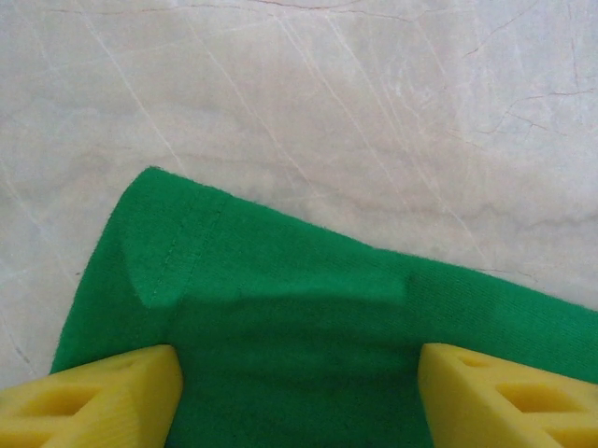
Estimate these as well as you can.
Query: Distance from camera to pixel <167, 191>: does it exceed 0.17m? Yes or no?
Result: No.
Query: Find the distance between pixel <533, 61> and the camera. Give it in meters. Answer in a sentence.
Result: It's roughly 0.107m from the lens.
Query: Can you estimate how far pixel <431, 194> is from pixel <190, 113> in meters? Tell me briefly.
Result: Somewhere around 0.069m.
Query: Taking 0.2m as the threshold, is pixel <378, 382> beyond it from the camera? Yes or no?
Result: No.
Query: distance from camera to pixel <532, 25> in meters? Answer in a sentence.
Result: It's roughly 0.107m from the lens.
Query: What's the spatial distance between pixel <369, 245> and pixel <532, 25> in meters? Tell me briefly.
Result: Approximately 0.082m.
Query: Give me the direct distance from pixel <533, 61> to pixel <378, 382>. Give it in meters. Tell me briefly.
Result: About 0.103m.
